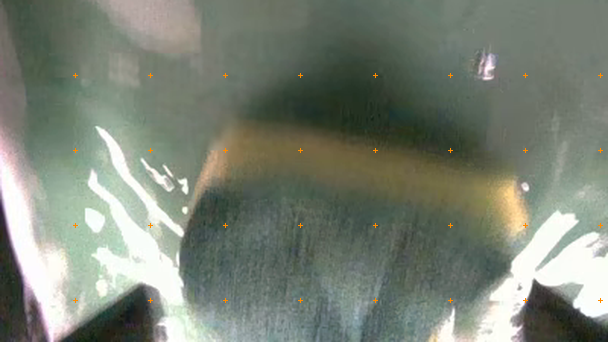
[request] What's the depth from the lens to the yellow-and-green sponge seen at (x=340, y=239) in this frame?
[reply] 9.9 centimeters.
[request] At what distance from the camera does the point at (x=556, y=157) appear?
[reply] 11.0 centimeters.
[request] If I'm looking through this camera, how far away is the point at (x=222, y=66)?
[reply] 11.3 centimeters.
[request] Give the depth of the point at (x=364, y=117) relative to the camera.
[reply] 11.3 centimeters.
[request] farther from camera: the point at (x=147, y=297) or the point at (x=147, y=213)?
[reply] The point at (x=147, y=213).
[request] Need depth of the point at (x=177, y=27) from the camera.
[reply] 11.1 centimeters.
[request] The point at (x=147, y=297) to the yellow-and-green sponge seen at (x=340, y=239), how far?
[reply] 3.8 centimeters.
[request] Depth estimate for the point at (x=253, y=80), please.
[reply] 11.4 centimeters.
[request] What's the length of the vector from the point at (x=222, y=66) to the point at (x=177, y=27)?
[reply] 1.3 centimeters.
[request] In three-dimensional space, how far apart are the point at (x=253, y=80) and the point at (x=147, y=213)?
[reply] 4.7 centimeters.
